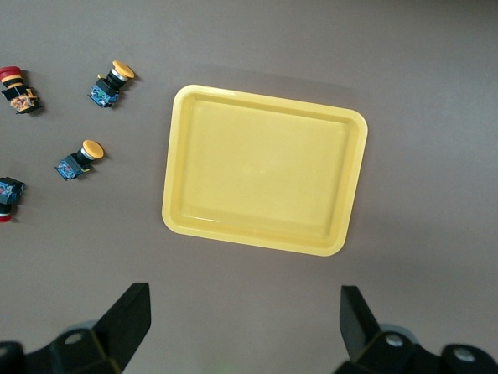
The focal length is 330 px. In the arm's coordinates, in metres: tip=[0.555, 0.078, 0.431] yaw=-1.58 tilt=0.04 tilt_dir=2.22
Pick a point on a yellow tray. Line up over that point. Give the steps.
Yellow tray: pixel (264, 169)
Going straight down, the gripper lands at: (269, 173)
Error right in the image ~ -0.009 m
Error up in the image ~ 0.007 m
Image right, in the arm's axes = (cos(yaw), sin(yaw)) = (cos(-1.58), sin(-1.58)) = (-0.009, -1.000)
Image up, in the arm's axes = (-sin(yaw), cos(yaw)) = (1.000, -0.009)
Move = error right * image right + error up * image up = -0.009 * (-0.009, -1.000) + 0.007 * (1.000, -0.009) = (0.007, 0.009) m
New position = tip + move = (0.555, 0.078) + (0.007, 0.009) = (0.562, 0.087) m
Length of the move = sqrt(0.007**2 + 0.009**2) = 0.011 m
Already lined up (within 0.02 m)? 0.011 < 0.02, so yes
